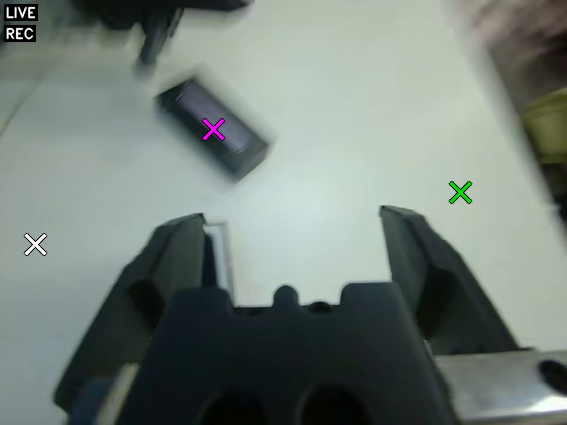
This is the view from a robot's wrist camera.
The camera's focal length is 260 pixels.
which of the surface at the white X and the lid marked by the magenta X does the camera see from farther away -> the lid marked by the magenta X
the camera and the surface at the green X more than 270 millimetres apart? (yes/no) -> yes
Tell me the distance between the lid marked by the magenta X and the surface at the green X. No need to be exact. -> 357 millimetres
